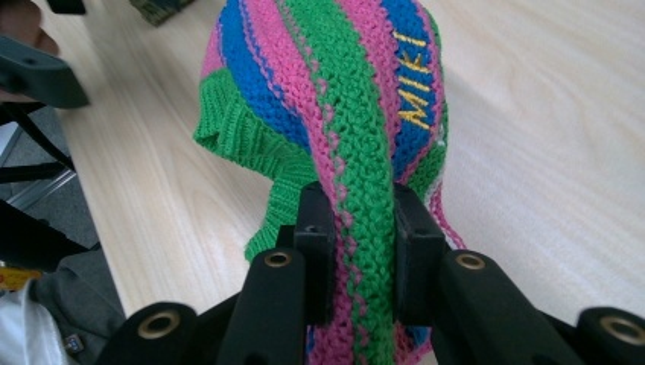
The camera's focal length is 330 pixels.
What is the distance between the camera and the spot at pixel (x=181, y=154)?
21.9 centimetres or so.
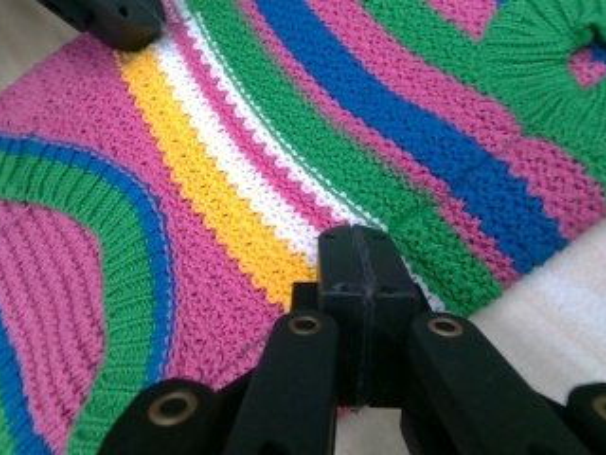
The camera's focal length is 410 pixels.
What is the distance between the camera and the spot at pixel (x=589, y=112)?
11.0 centimetres or so.
